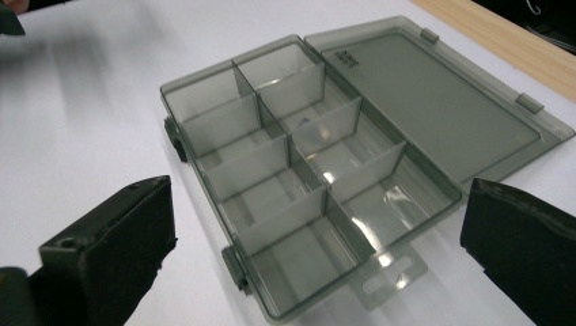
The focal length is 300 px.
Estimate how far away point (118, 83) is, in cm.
30.8
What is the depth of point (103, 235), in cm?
5.9
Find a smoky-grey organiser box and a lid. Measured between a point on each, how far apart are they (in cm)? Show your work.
Smoky-grey organiser box: at (338, 131), depth ≈ 23.6 cm
Lid: at (478, 127), depth ≈ 24.7 cm
Gap in the image plane ≈ 12.0 cm
Depth gap = 24.7 − 23.6 = 1.1 cm
Straight-line distance = √(gap in the image plane² + depth gap²) = √(12.0² + 1.1²) = 12.1 cm
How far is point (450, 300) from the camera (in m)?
0.179
